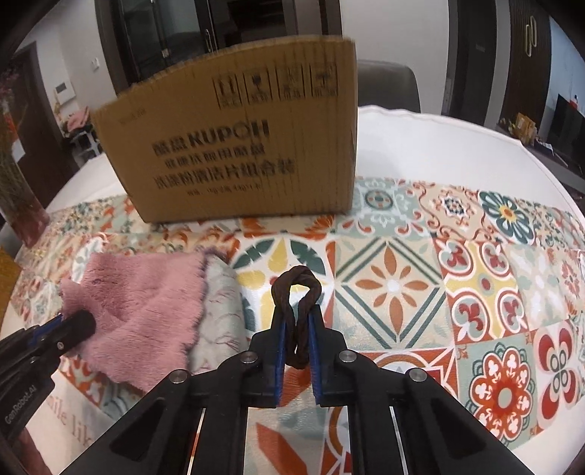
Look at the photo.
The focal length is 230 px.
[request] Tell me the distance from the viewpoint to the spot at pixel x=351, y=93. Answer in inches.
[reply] About 5.0 in
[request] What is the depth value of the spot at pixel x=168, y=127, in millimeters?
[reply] About 147 mm
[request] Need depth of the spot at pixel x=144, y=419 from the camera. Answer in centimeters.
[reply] About 4.2 cm
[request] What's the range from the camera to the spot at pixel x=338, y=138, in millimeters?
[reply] About 152 mm
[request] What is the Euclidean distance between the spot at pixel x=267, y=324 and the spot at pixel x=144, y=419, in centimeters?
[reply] About 11.2 cm
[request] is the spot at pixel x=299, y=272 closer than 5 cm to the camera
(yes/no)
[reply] No
